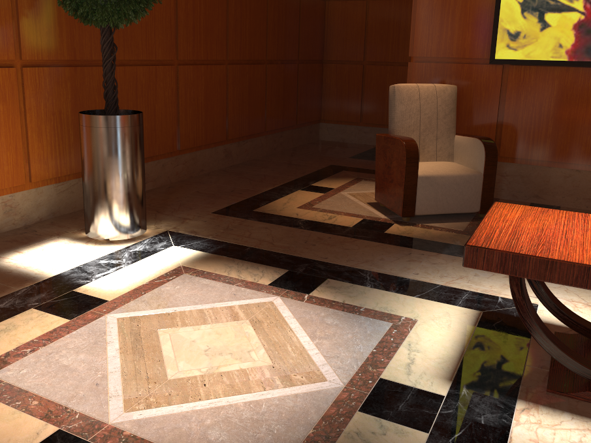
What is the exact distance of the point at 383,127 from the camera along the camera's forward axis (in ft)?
24.8

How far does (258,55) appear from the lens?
6.16 meters

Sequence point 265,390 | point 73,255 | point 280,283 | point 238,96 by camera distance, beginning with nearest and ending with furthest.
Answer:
point 265,390 → point 280,283 → point 73,255 → point 238,96

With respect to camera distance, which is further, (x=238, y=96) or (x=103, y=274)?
(x=238, y=96)

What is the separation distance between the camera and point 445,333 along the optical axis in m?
2.57

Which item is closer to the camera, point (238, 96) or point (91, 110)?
point (91, 110)

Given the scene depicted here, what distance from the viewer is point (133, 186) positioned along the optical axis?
3.62 m

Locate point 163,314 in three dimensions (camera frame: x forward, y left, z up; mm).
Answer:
(2660, 602, -425)

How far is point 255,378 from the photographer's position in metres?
2.18

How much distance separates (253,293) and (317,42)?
5244 millimetres

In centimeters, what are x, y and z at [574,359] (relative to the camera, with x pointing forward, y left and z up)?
(214, -101, -50)

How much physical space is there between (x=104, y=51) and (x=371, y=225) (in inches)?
83.1

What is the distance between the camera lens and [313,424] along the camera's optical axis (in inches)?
76.1

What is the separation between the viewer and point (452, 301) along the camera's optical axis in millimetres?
2909

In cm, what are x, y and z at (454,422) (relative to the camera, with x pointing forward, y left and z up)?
(197, -53, -66)

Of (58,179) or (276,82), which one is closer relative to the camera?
(58,179)

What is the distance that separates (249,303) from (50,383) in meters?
0.98

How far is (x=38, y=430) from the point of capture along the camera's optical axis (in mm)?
1853

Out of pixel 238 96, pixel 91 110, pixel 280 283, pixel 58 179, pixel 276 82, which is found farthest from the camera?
pixel 276 82

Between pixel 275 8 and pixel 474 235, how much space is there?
192 inches

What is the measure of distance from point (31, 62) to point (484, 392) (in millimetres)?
3285

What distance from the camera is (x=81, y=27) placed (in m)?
3.96

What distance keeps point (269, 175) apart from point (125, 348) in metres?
3.47
